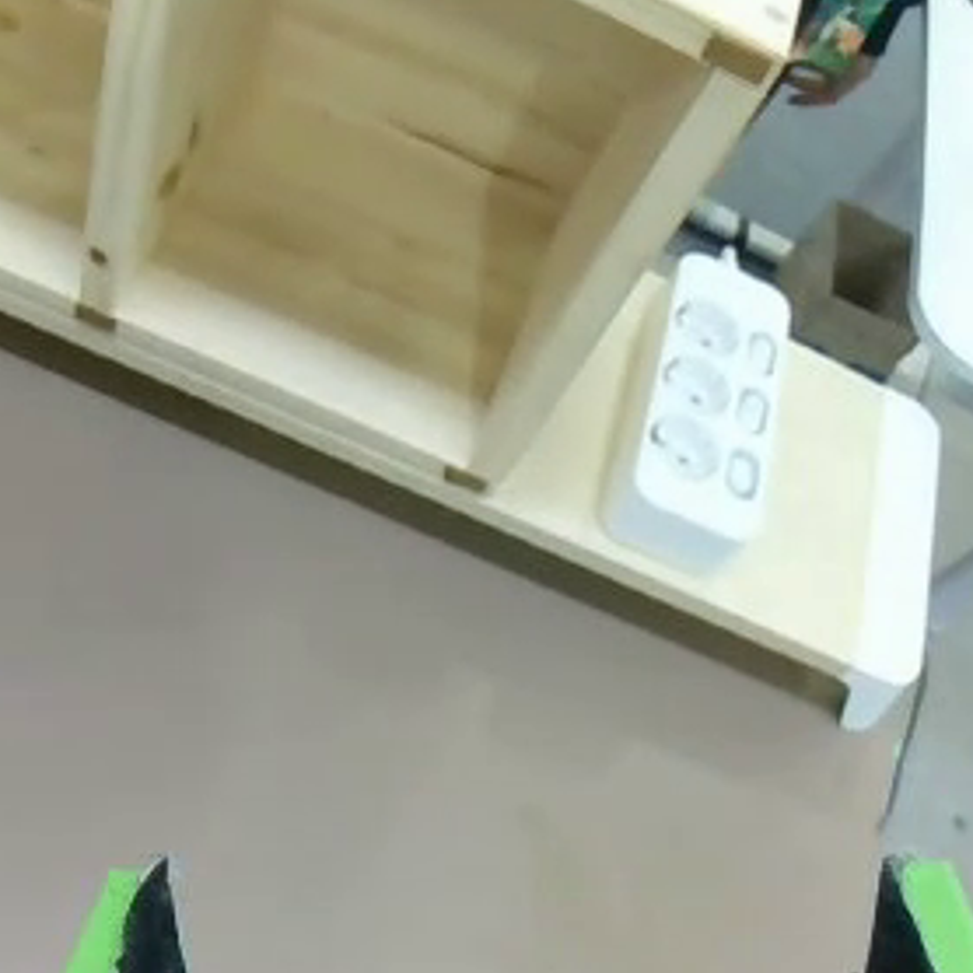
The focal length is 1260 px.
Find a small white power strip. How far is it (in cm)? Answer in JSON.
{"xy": [691, 477], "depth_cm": 60.1}
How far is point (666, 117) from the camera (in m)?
0.44
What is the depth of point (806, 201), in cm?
240.1
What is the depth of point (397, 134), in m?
0.65
